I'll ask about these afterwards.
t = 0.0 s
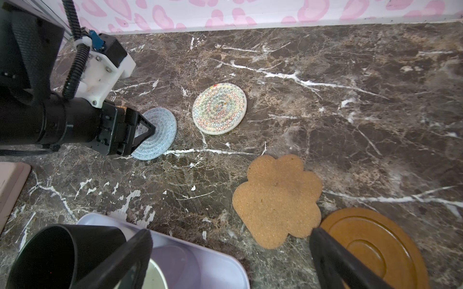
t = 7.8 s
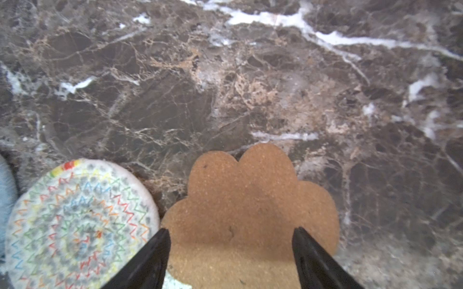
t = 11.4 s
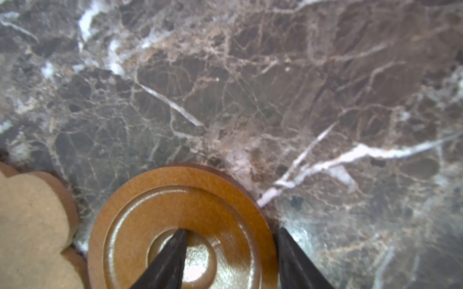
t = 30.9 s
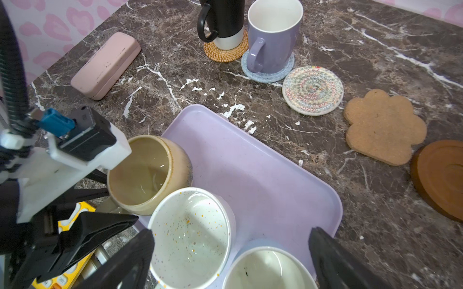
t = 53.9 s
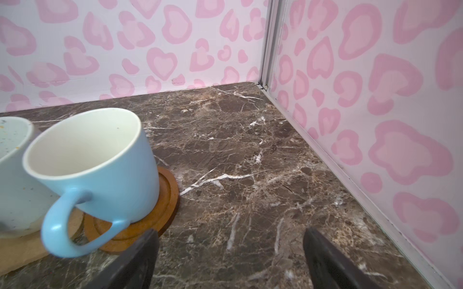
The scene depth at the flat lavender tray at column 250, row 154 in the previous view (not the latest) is 0.279 m.
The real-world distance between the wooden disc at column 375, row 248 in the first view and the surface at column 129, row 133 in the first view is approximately 0.349 m.
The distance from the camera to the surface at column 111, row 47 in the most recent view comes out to 0.373 m.
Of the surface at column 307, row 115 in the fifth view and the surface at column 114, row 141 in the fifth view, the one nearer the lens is the surface at column 114, row 141 in the fifth view.
